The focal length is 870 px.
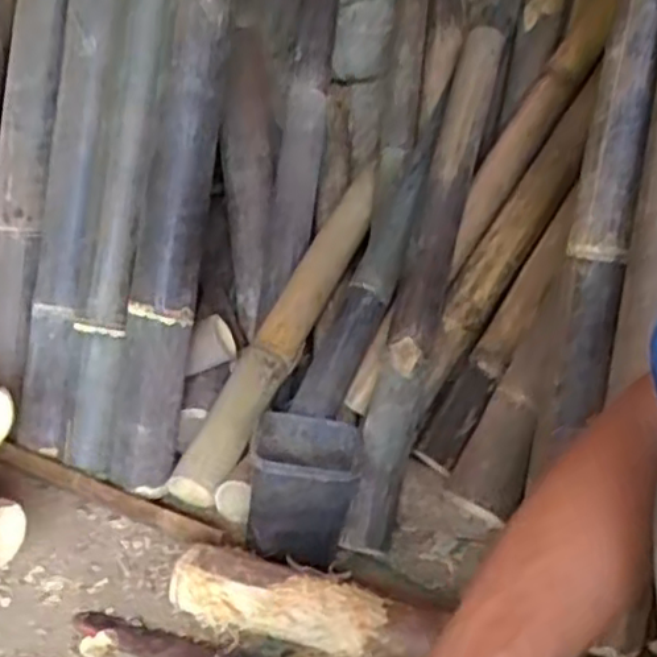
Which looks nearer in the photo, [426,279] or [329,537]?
[329,537]

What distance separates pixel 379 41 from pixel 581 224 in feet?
2.385

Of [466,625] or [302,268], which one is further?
[302,268]

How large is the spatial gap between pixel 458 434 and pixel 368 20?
74.9 centimetres

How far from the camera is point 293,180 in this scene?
117.1 cm

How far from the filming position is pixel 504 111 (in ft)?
3.612

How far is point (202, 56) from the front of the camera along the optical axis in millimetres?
915

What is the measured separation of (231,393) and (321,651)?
13.37 inches

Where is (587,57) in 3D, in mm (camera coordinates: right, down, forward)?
(307, -321, 1035)

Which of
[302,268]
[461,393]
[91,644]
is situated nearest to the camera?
[91,644]

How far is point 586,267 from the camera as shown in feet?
2.598

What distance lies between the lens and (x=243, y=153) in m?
1.284

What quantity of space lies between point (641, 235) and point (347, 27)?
0.753 meters

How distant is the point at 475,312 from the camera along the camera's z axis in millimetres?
997

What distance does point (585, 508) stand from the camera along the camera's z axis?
0.451 meters

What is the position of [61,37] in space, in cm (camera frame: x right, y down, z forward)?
(-32.8, -35.7, 107.8)

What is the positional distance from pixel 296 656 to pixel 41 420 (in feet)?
1.404

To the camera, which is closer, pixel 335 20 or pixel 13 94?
pixel 13 94

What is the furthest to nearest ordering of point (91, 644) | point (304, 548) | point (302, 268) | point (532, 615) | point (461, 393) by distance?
point (302, 268), point (461, 393), point (304, 548), point (91, 644), point (532, 615)

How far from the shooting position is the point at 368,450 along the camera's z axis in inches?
34.95

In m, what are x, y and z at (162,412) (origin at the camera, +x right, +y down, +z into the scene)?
(-0.181, 0.092, 0.944)

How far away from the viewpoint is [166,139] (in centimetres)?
89.8

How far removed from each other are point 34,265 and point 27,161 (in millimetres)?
135
